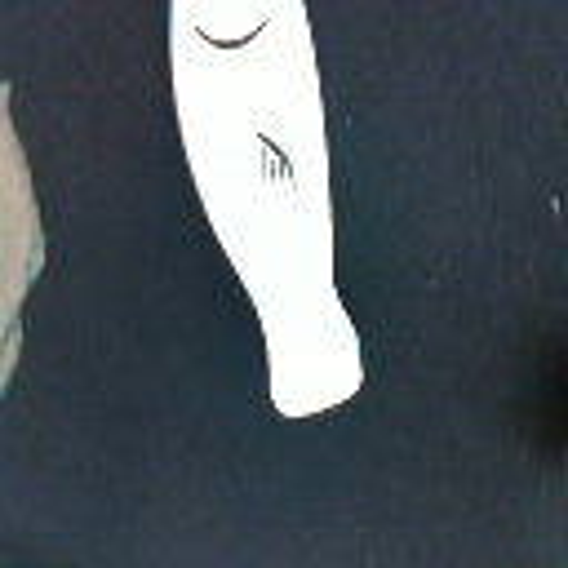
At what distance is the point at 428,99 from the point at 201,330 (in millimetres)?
82

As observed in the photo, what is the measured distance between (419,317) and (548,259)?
0.039 metres

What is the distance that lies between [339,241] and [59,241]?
7.9 cm

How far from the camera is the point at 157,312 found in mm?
164

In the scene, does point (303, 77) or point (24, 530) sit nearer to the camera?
point (303, 77)

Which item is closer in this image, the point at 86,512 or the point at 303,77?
the point at 303,77

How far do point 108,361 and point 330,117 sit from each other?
88mm

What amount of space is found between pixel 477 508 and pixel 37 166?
0.166m

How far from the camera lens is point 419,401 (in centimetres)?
17.8

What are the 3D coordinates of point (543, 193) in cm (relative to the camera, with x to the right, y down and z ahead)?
(7.3, -2.0, 15.4)

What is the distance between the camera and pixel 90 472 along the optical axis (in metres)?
0.186

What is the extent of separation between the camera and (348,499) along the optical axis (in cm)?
19.3

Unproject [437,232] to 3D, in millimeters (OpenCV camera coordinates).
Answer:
(44, -12, 156)

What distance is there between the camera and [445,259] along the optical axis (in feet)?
0.524

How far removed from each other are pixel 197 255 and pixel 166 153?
0.024 m

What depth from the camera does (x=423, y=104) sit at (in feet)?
0.469

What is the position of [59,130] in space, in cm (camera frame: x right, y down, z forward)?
(-5.8, -3.1, 14.1)

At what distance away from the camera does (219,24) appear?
129 mm

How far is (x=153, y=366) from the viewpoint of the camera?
171 millimetres

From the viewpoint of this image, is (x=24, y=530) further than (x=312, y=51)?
Yes

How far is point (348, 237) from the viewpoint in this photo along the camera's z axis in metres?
0.156
